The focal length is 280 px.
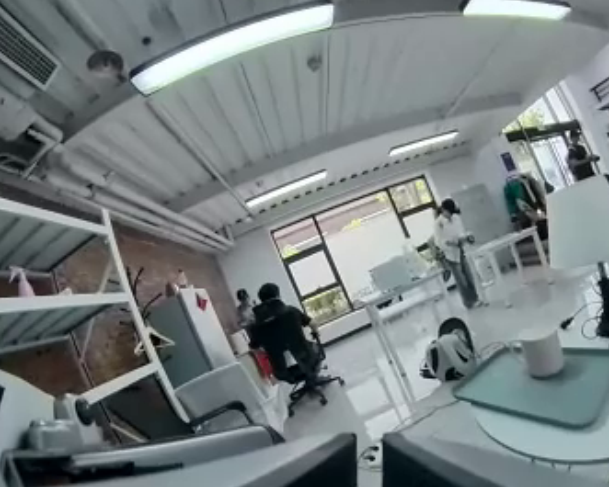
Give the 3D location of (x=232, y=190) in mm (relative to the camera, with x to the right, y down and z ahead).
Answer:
(-923, -691, 3681)

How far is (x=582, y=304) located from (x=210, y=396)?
3.05 metres

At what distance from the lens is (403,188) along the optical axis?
15.687 feet

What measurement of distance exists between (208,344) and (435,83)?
151.09 inches

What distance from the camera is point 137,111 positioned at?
2136mm

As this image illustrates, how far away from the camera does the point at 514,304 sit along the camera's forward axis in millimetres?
2570

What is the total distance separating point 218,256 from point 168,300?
275.1cm

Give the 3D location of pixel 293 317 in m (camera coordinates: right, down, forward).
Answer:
(-0.115, 0.681, 2.567)

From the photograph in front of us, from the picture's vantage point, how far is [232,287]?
16.095ft

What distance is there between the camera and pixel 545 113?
433.7 centimetres

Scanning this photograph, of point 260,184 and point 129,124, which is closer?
point 129,124

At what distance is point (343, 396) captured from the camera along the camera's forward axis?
239.8cm

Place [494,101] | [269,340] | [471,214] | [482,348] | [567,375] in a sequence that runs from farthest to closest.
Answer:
[471,214], [494,101], [269,340], [482,348], [567,375]

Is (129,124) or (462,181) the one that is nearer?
(129,124)

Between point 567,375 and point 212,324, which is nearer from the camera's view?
point 567,375

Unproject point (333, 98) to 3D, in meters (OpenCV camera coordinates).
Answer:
(0.270, -1.584, 2.953)

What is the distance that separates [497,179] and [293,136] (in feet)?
12.96

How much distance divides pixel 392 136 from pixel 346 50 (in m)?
2.06

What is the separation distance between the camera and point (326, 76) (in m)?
2.59

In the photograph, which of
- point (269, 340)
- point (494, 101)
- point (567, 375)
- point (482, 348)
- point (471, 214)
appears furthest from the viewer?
point (471, 214)

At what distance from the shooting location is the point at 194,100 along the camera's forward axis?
2314mm

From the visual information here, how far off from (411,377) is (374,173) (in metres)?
3.69

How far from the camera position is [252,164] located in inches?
145.14
